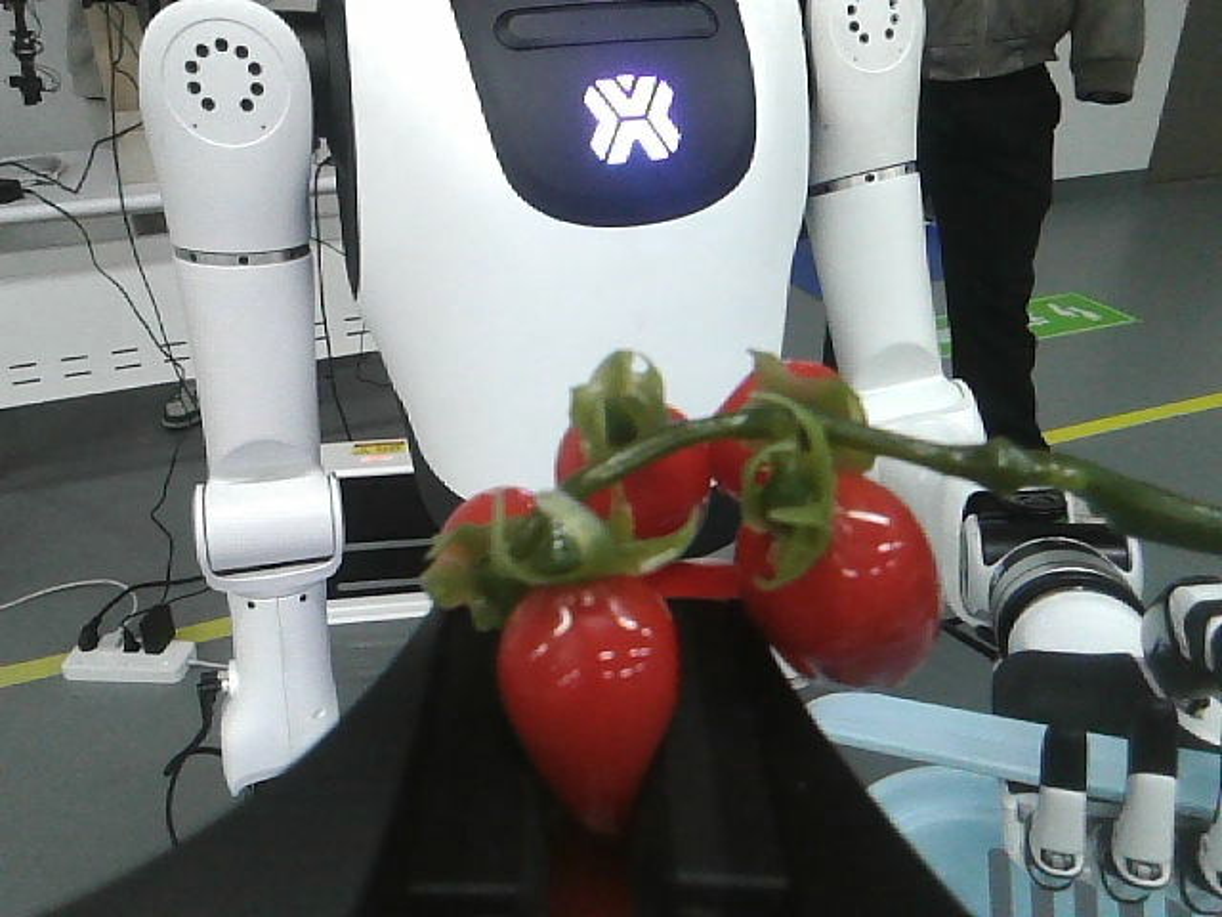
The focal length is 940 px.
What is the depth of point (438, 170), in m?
0.538
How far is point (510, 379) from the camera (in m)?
0.581
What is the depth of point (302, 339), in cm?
63.5
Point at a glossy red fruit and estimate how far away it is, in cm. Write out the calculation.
Location: (854, 619)
Edge pixels: (765, 635), (929, 544)
Size in the image = √((929 - 765)² + (635 - 544)²) = 188 px
True size ≈ 1.9 cm
Distance from the camera = focal length · true size / size in the image = 940 · 1.9 / 188 = 9.5 cm
